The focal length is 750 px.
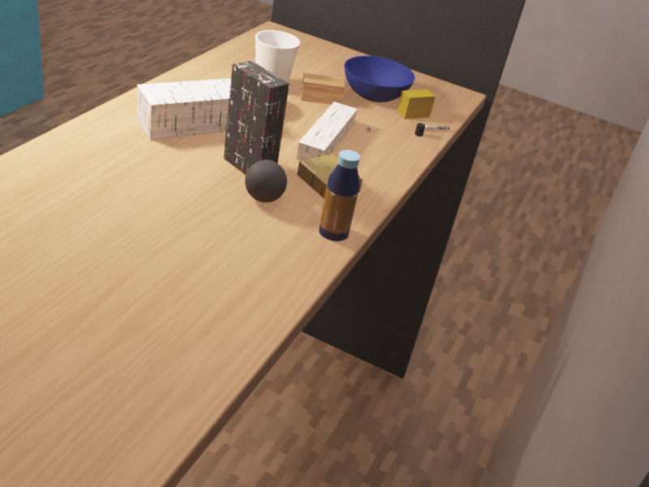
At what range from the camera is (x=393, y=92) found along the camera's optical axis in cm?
150.0

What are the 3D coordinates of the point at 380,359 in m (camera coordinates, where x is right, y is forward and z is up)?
(0.168, 2.254, -0.352)

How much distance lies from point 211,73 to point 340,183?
58.8 centimetres

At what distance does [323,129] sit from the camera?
1.337 metres

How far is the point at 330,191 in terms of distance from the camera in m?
1.087

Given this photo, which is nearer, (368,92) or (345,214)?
(345,214)

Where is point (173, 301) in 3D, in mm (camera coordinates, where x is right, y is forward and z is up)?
(-196, 965, -75)

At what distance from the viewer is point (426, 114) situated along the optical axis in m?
1.524

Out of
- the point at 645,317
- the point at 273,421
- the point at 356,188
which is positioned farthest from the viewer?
the point at 273,421

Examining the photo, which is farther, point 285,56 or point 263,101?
point 285,56

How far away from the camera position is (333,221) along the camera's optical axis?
110.8 centimetres

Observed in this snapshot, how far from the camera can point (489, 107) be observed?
172.0 cm

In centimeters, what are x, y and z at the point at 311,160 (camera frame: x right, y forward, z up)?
(-2.3, 125.8, 14.0)

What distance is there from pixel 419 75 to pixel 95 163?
817 mm

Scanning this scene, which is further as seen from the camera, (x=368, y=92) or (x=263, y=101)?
(x=368, y=92)

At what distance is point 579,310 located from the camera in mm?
1213

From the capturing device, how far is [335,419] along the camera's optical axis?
81.96 inches

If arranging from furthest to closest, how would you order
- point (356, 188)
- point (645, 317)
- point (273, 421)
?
point (273, 421), point (356, 188), point (645, 317)

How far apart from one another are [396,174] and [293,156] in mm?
185

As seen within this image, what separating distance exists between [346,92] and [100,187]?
2.033 feet

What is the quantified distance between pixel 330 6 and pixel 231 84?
684mm

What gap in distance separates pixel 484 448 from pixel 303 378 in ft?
1.803

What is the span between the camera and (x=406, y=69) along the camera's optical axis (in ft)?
5.189
